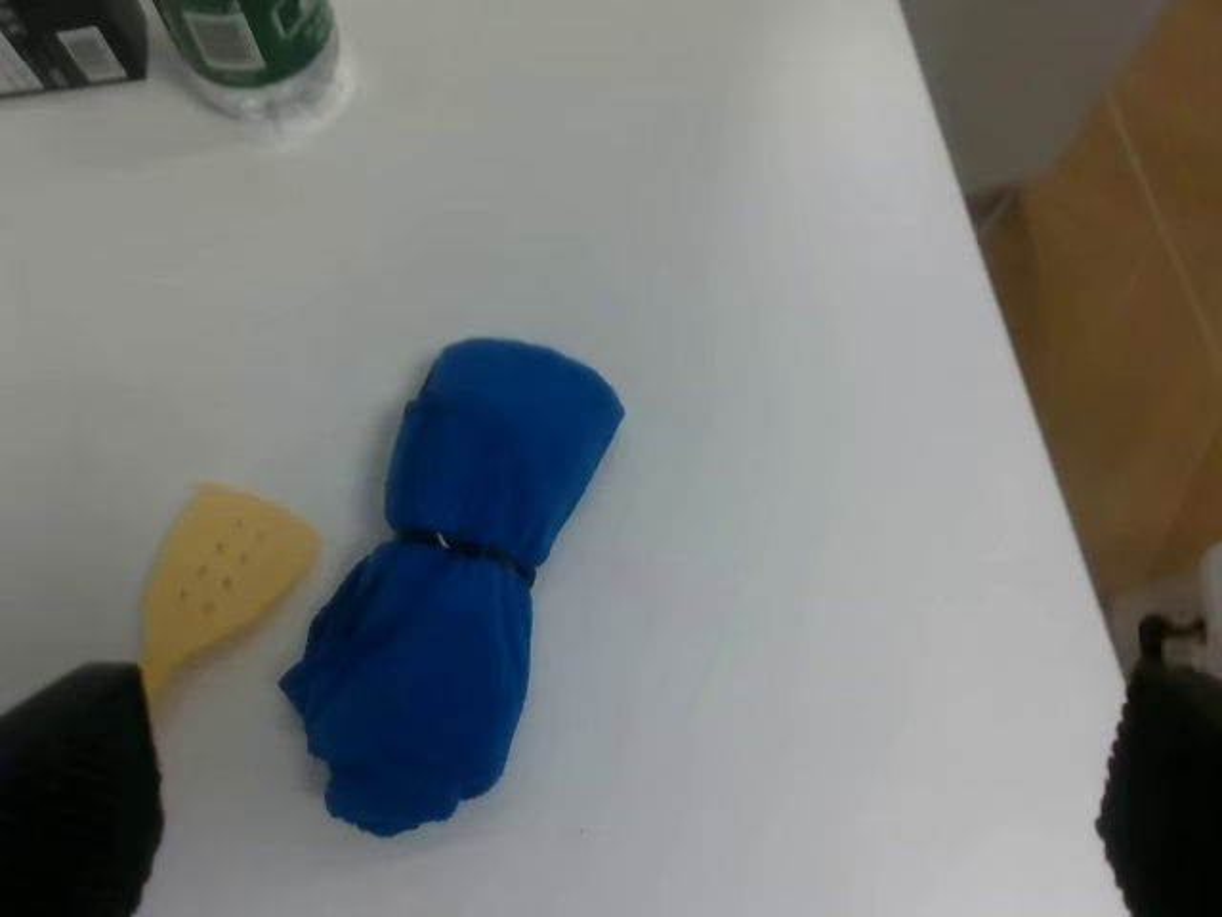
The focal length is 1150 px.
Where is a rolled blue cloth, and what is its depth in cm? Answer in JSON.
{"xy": [459, 572], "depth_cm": 36.9}
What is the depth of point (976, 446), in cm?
43.8
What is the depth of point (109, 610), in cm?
41.4
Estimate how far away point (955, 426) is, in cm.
44.0
